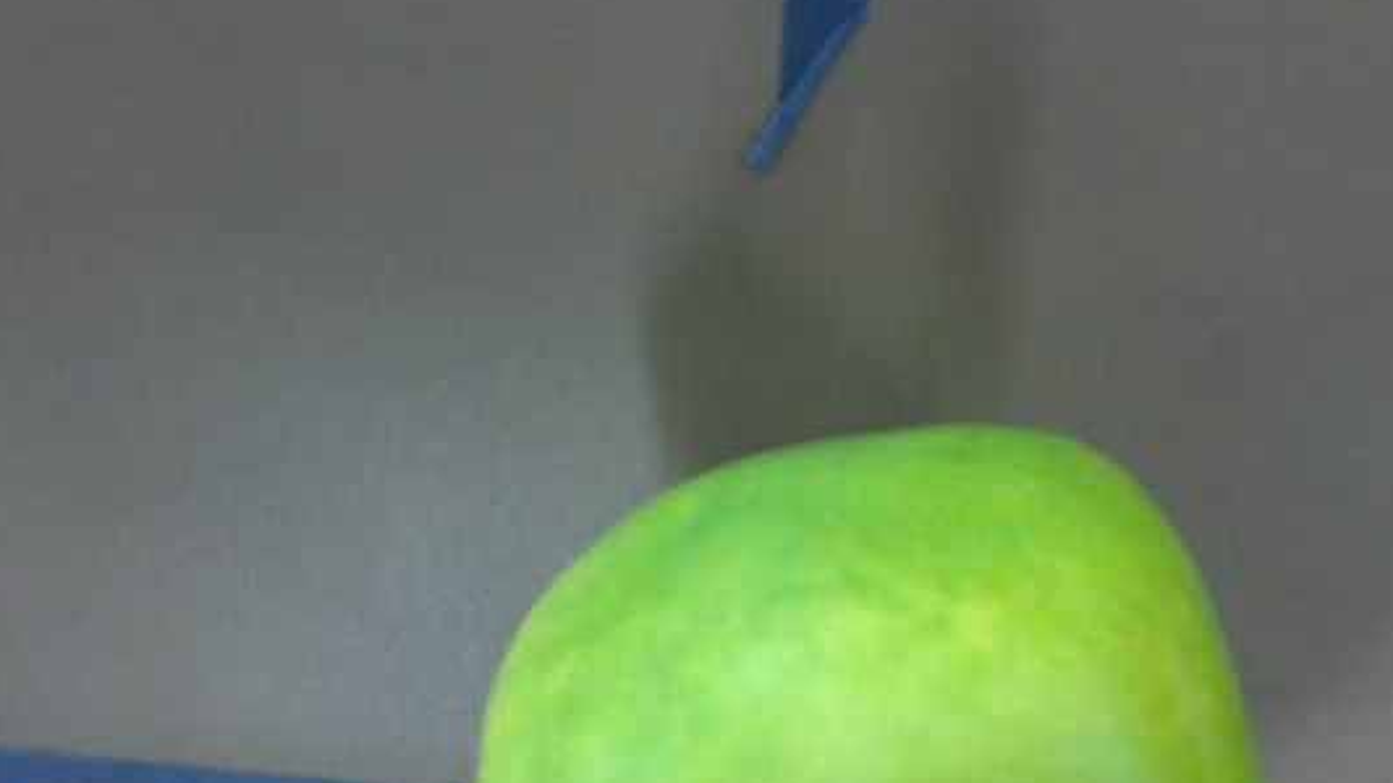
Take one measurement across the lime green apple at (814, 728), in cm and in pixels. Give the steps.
True span ~ 7.7 cm
Opposite edges: (485, 728), (1245, 728)
Span in the image = 1245 - 485 = 760 px
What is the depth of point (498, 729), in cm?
12.5
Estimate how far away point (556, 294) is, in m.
0.156
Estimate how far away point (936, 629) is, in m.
0.112
